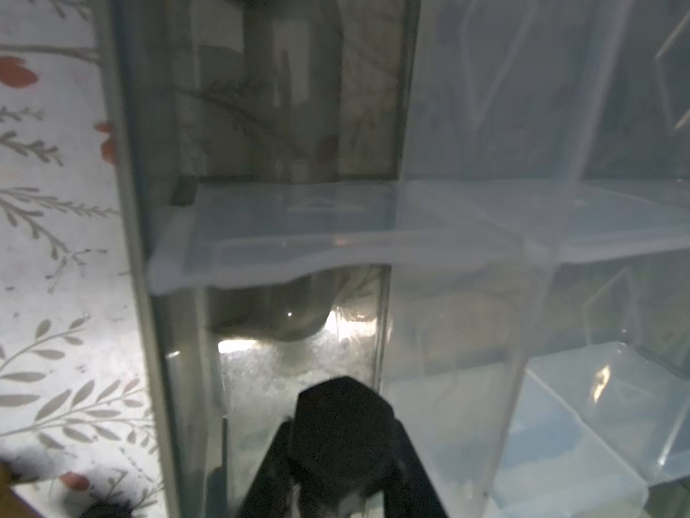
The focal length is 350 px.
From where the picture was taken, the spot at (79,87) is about 7.9 centimetres away.
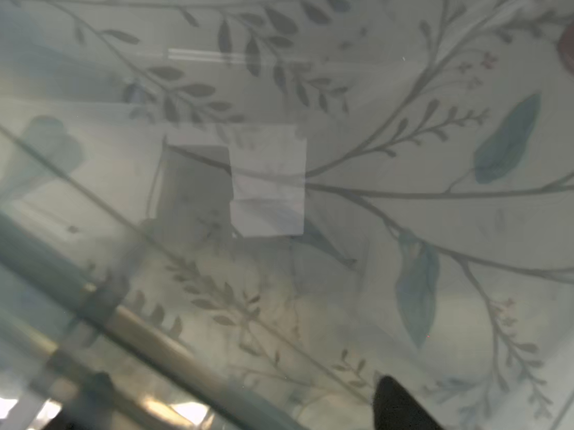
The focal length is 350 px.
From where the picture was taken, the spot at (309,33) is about 10.5 centimetres away.
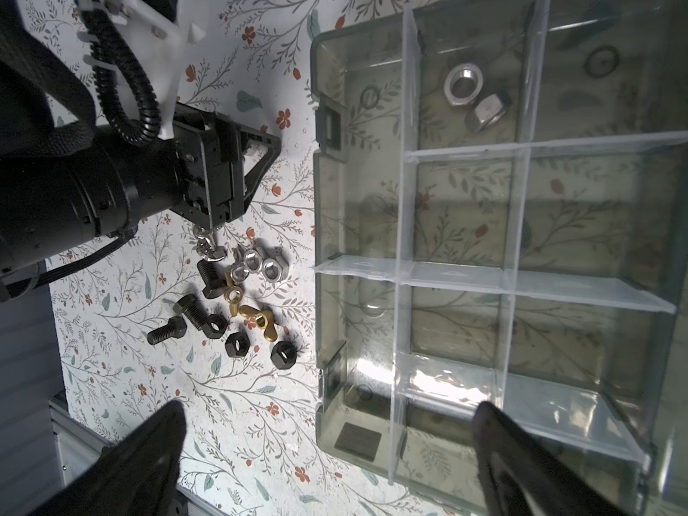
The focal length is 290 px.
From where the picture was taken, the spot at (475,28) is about 18.3 centimetres away.
